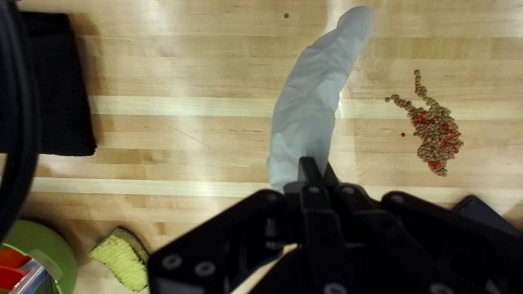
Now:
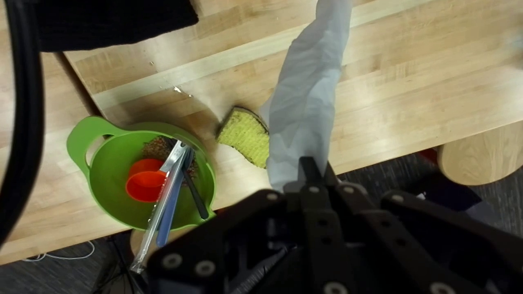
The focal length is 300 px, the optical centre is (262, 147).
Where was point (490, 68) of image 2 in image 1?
hidden
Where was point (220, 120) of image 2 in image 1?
[102, 233]
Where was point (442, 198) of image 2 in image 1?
out of view
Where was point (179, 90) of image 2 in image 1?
[68, 197]
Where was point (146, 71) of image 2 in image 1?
[41, 172]
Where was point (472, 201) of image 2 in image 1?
out of view
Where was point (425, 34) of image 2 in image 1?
hidden
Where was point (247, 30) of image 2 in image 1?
[144, 170]
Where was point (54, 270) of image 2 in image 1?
out of view
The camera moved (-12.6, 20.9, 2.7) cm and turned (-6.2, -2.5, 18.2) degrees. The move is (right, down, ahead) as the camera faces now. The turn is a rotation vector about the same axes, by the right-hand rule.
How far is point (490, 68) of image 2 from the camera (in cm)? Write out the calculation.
Same point in image 1: hidden, so can't triangulate
Depth by eye ≈ 49.3 cm
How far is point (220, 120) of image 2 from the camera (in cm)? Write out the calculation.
Same point in image 1: (102, 233)
Lens distortion: small
Without the rotation = (102, 233) rotated by (6.2, 2.5, -18.2) degrees = (151, 239)
Shift in y = 239 - 120 = 119 px
Pixels from centre = 239 - 147 = 92 px
Depth = (focal length × move down - pixels from centre × move ahead) / shift = (300 × 20.9 - 92 × 2.7) / 119 = (6270 - 248.4) / 119 = 6021.6 / 119 = 50.6 cm
